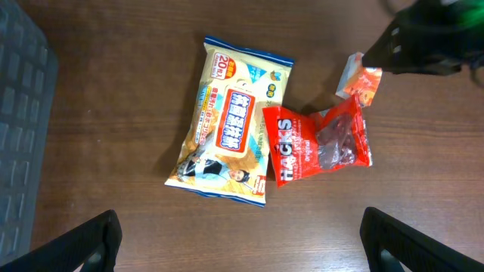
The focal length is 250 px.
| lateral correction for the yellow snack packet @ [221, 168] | left |
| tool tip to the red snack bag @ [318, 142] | 10.6 inches |
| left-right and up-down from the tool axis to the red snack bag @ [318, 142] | 4.2 inches to the right and 3.3 inches down |
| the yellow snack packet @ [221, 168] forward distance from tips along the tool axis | 7.9 inches |
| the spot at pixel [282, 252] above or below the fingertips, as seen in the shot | below |
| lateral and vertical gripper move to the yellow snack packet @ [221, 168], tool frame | 1.1 inches to the left and 4.2 inches down |
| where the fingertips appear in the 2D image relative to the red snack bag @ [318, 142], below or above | below |
